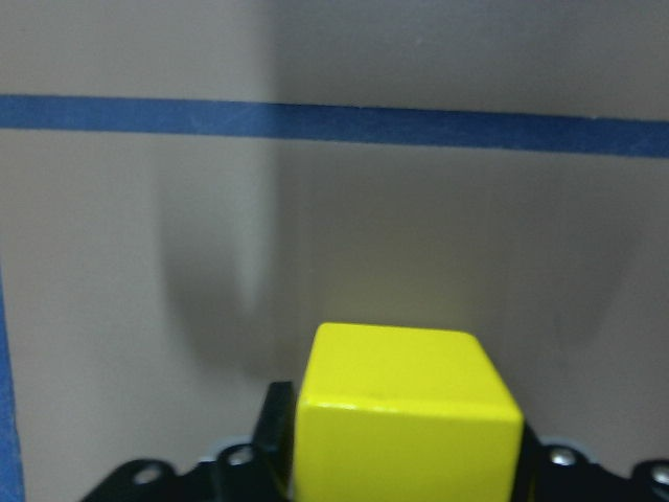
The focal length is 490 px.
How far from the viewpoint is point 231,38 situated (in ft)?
0.457

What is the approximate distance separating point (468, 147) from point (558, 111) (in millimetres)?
27

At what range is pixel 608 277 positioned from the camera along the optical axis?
15.1 cm

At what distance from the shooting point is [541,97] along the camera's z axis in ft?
0.458

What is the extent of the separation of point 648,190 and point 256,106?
119 millimetres

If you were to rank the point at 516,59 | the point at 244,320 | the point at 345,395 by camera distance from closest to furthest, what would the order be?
1. the point at 345,395
2. the point at 516,59
3. the point at 244,320

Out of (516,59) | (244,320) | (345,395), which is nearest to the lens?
(345,395)

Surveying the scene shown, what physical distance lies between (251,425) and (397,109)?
0.115m

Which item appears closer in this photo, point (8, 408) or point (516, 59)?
point (516, 59)

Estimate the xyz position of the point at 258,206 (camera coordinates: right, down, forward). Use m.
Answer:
(-0.026, -0.013, 0.150)

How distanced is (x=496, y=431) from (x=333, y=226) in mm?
73

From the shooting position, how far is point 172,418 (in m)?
0.168

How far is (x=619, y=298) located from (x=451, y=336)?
55 millimetres

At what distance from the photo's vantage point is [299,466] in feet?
0.376

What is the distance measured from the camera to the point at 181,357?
16.3 centimetres

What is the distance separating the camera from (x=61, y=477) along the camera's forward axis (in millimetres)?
176

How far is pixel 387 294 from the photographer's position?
0.155 m

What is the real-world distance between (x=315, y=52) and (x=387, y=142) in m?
0.033

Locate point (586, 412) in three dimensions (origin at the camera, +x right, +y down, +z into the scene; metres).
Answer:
(0.081, 0.054, 0.162)

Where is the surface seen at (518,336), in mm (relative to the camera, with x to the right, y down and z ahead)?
(56, 28, 157)

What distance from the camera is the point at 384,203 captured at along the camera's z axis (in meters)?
0.149
